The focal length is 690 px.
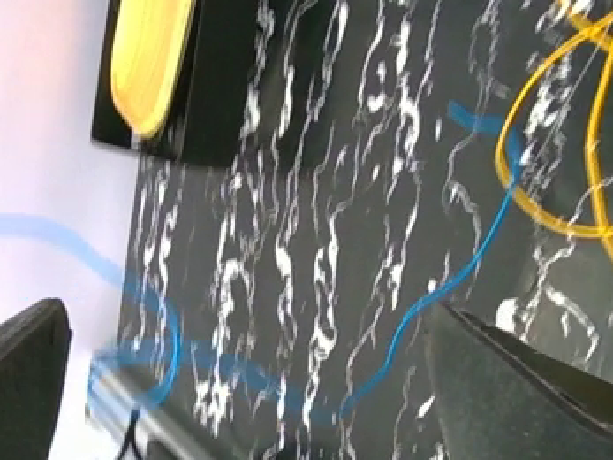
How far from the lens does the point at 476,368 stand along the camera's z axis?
115 mm

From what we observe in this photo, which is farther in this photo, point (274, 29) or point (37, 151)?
point (37, 151)

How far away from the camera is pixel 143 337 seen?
2.504ft

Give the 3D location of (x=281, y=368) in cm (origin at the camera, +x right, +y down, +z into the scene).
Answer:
(-2.0, 10.9, 54.9)

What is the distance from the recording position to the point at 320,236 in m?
0.52

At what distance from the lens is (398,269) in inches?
17.80

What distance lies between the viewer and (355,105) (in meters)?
0.49

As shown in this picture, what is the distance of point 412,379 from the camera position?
43.7 centimetres

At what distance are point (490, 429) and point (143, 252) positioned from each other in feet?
2.30

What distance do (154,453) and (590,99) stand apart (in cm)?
55.2

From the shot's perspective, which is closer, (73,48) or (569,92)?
(569,92)

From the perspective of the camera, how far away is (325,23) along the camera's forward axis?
0.53 metres

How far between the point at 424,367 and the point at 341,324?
0.266 ft

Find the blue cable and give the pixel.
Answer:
(389,354)

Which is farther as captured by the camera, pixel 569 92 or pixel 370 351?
pixel 370 351

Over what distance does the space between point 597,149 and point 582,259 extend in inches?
2.13

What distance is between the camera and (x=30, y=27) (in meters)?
0.75

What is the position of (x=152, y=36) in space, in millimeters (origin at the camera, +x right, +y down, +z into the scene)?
(-154, -193, 677)
